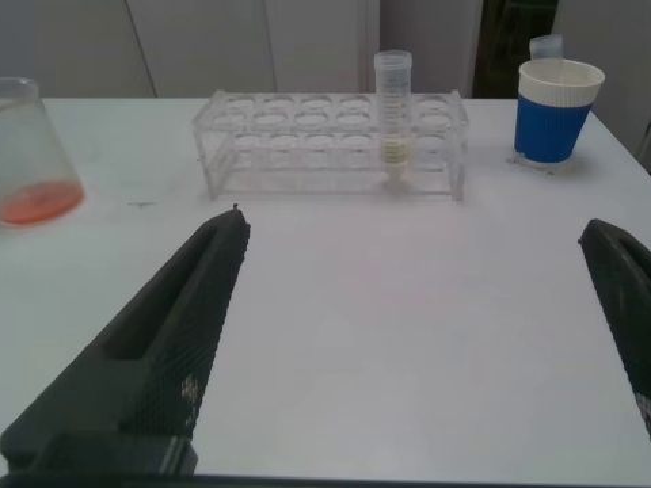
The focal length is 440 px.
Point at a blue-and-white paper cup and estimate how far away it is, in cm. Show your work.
Position in the image: (541, 140)
Endpoints: (556, 162), (563, 60)
Span in pixels = sqrt((563 - 556)^2 + (162 - 60)^2) = 102 px
True span ≈ 10.1 cm
Depth = focal length * true span / span in pixels = 440 * 10.1 / 102 = 43.6 cm
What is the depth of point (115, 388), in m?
0.07
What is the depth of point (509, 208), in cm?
40.4
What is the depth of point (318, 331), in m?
0.29
